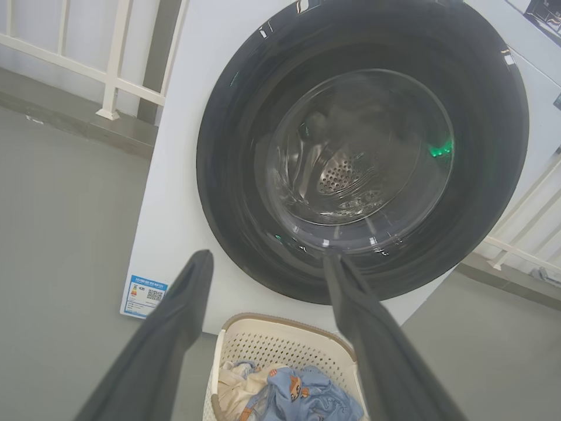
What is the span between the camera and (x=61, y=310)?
0.551 m

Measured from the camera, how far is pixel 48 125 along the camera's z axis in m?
1.155

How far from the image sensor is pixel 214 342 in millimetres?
632

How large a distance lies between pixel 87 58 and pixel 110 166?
49.5cm

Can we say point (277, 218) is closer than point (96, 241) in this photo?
Yes

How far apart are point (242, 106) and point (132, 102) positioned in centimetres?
116.0

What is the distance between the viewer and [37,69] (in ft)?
4.058

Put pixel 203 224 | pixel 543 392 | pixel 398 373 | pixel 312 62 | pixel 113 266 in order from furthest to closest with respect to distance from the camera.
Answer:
pixel 543 392 → pixel 113 266 → pixel 203 224 → pixel 312 62 → pixel 398 373

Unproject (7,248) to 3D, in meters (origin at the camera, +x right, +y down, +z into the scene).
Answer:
(-0.617, 0.084, 0.618)

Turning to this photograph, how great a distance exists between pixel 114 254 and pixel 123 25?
0.910 meters

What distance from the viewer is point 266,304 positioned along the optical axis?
585 mm

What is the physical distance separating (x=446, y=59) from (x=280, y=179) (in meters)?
0.282

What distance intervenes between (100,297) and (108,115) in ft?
3.121

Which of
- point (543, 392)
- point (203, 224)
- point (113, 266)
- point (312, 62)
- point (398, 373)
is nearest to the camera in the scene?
point (398, 373)

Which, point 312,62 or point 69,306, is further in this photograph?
point 69,306

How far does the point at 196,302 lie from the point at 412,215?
0.512m

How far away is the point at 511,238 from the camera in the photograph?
1733mm

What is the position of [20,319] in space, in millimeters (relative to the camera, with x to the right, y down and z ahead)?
(-485, 203, 505)

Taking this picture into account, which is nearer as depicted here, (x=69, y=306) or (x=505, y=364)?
(x=69, y=306)

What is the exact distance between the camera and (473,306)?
1.349 metres

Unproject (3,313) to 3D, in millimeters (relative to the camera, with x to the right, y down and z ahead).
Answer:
(-516, 191, 500)

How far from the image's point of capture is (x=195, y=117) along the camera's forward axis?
1.328 feet

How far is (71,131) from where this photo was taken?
1165 millimetres
